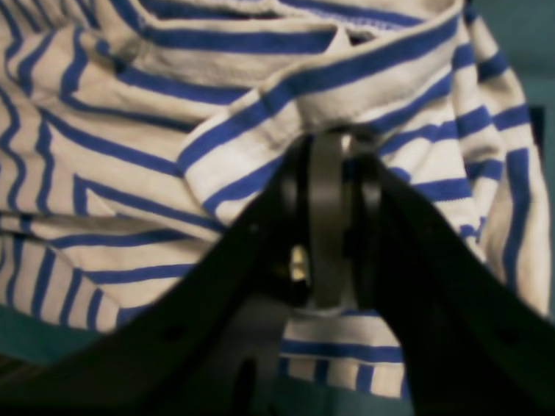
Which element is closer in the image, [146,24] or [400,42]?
[400,42]

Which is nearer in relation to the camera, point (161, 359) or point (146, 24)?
point (161, 359)

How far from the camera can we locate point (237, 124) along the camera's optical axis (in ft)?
0.415

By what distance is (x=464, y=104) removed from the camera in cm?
11.7

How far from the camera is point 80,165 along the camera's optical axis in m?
0.172

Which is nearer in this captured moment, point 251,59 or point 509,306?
point 509,306

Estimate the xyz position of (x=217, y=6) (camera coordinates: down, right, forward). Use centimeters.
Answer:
(-6.4, -1.9, 12.8)

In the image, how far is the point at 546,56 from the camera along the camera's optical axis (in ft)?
0.400

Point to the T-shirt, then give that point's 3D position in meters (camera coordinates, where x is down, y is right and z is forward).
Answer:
(92,142), at (-0.026, -0.071, 0.170)

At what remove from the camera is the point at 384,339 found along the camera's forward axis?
15.2cm

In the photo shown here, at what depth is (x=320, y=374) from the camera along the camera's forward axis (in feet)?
0.566

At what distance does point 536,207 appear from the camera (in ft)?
0.383

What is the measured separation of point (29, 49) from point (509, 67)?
186 mm

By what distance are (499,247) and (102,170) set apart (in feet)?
0.487

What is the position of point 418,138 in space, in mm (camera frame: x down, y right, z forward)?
(-21, 42, 113)

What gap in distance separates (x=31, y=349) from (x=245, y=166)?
8.55 inches

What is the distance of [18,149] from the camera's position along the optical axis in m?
0.208

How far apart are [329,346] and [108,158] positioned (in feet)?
0.372
